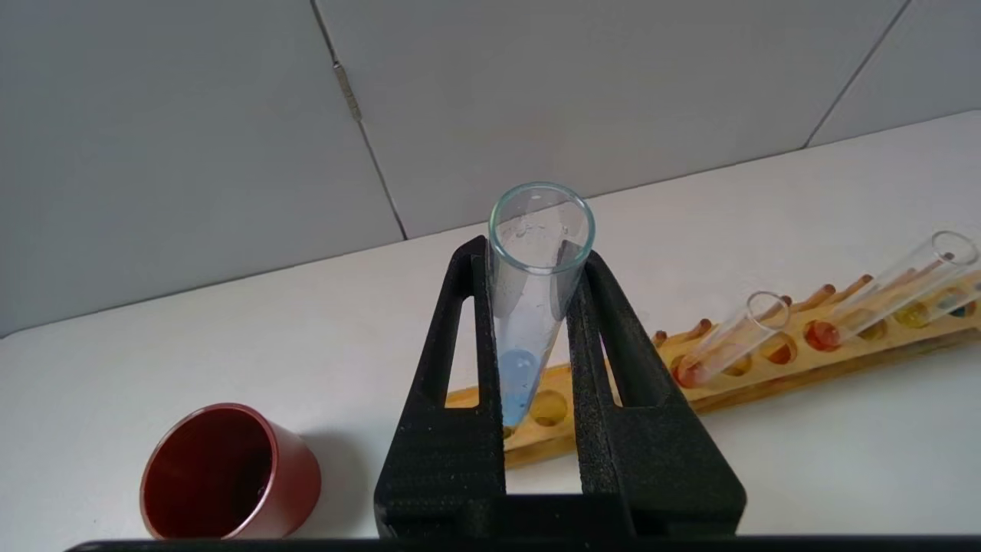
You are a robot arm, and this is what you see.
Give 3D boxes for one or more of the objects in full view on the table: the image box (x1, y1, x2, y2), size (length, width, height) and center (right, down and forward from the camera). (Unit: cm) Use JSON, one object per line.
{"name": "red metal cup", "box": [140, 403, 321, 539], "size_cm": [8.2, 7.4, 9.7], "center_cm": [-16.0, 13.7, 33.2]}

